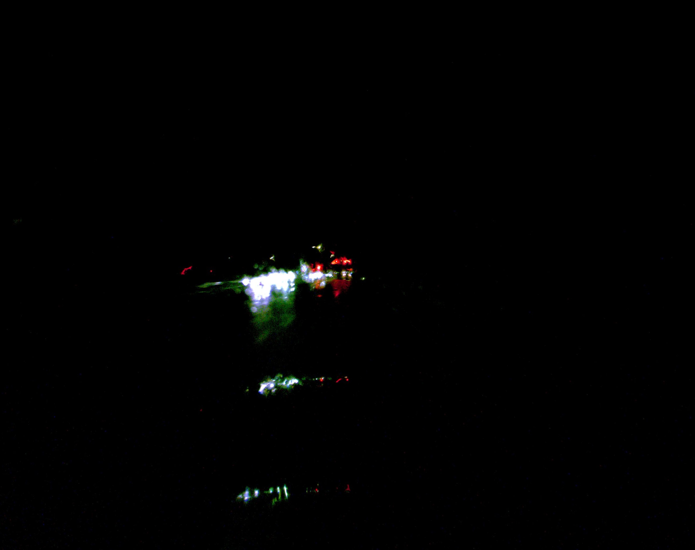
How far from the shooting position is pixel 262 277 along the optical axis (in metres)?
37.4

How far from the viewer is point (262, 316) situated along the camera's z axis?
949cm

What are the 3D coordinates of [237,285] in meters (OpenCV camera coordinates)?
(-16.33, 1.62, 36.91)

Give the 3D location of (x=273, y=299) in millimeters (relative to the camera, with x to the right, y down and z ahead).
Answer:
(-4740, 1542, 15704)

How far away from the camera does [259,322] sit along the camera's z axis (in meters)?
8.20

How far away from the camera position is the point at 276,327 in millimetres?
7574

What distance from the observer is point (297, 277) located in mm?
55795

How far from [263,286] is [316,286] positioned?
1951 centimetres

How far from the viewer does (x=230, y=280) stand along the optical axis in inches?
1698

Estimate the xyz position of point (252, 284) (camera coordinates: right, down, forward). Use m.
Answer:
(-14.21, 1.58, 36.98)

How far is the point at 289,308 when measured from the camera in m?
11.4

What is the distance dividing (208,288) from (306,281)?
91.1ft

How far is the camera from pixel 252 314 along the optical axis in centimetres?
999

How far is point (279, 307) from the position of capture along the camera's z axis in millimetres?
11966
